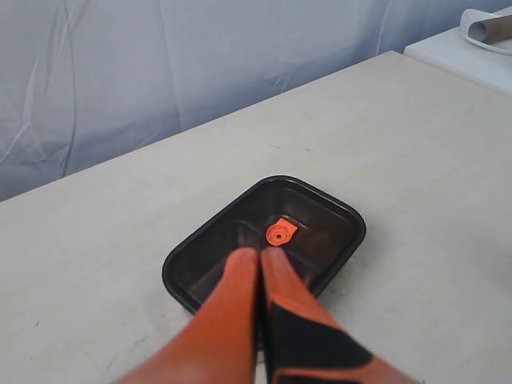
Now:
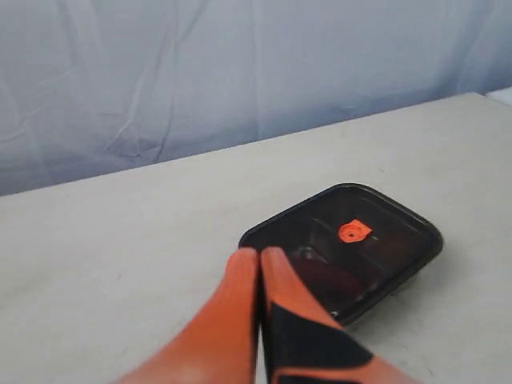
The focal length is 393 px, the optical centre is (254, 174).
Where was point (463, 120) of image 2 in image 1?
[382, 84]
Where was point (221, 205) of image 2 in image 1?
[143, 211]
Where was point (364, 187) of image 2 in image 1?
[289, 178]
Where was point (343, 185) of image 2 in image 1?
[268, 179]
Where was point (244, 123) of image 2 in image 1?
[162, 110]
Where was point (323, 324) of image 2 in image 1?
on the gripper
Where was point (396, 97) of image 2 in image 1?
[318, 63]
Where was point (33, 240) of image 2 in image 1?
out of view
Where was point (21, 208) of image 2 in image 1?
out of view
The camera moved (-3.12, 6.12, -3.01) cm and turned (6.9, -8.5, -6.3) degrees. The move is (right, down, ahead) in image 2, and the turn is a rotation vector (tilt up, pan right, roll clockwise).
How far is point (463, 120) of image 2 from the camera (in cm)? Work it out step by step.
Match in image 1: (382, 84)
Lens distortion: small
Corrected for the turn = (382, 84) rotated by (-6.9, 8.5, 6.3) degrees = (454, 147)
Shift in y = 147 - 120 = 27 px
Pixels from centre = 147 - 174 = -27 px
Depth = (focal length · move down - pixels from centre · move ahead) / shift = (393 · 6.12 - (-27) · (-3.01)) / 27 = (2405.16 - 81.27) / 27 = 2323.89 / 27 = 86.1 cm
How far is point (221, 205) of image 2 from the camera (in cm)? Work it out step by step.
Match in image 1: (143, 211)
Lens distortion: small
Corrected for the turn = (143, 211) rotated by (-6.9, 8.5, 6.3) degrees = (197, 248)
Shift in y = 248 - 205 = 43 px
Pixels from centre = 248 - 174 = 74 px
Depth = (focal length · move down - pixels from centre · move ahead) / shift = (393 · 6.12 - 74 · (-3.01)) / 43 = (2405.16 - (-222.74)) / 43 = 2627.9 / 43 = 61.1 cm
